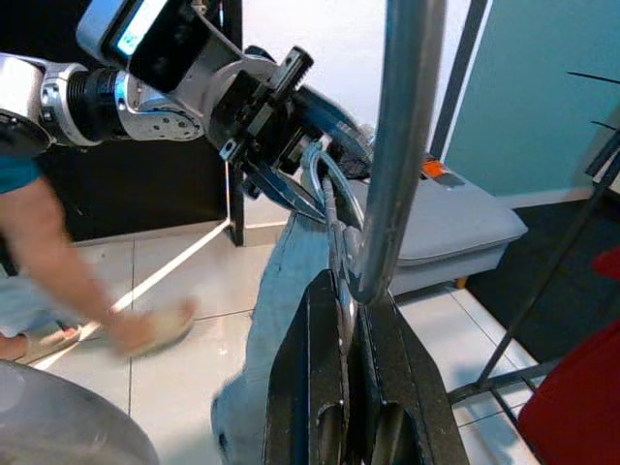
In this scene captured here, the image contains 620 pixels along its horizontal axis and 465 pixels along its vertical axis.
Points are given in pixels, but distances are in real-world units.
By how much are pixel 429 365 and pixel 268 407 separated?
0.029 metres

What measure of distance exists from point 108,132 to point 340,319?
314 millimetres

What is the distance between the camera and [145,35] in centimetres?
19.2

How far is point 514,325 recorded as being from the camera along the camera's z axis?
818mm

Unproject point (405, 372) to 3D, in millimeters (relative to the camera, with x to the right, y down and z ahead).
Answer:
(17, 25, 68)

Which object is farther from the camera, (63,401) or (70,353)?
(70,353)

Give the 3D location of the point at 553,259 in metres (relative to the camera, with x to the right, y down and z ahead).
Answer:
(0.461, 0.060, 0.738)

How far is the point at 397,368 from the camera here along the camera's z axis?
0.225 feet

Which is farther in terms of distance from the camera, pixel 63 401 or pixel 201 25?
pixel 63 401

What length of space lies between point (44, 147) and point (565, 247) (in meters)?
0.800

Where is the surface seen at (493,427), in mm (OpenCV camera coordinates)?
(451, 490, 957)

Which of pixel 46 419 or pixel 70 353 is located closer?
pixel 46 419

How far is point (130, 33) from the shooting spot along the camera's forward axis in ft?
0.627

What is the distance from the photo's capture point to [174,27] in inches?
7.78

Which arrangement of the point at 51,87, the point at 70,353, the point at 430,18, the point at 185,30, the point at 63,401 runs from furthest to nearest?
the point at 70,353 > the point at 63,401 > the point at 51,87 > the point at 185,30 > the point at 430,18

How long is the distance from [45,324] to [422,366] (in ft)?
4.082

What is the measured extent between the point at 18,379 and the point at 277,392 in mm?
459

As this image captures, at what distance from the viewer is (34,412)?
40.3cm

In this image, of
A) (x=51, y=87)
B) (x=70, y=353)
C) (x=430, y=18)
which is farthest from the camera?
(x=70, y=353)

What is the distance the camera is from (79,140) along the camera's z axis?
12.84 inches

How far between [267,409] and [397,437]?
0.022 m

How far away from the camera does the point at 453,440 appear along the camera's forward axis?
0.199 ft

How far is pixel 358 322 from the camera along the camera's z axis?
0.253ft
